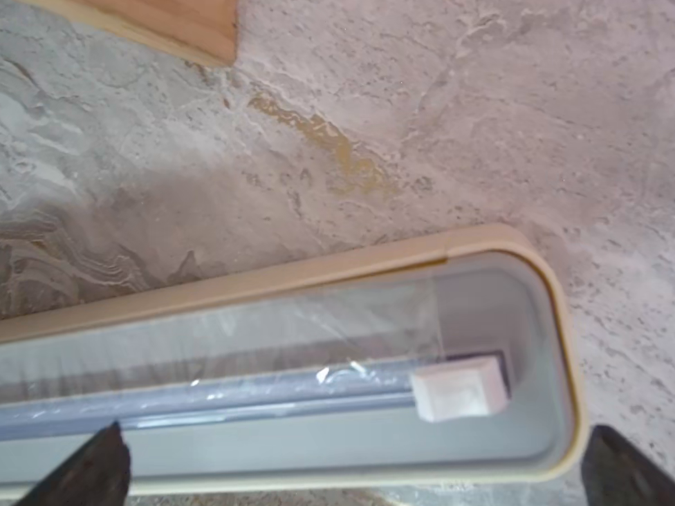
Could you work out how far sideways the hand must move to line up with the plastic wrap at [314, 351]?
Answer: Left 1.0 cm
how far ahead of the gripper tips is the plastic wrap at [314, 351] along its axis
[1] 1.6 cm
[2] 3.1 cm
Answer: [2]
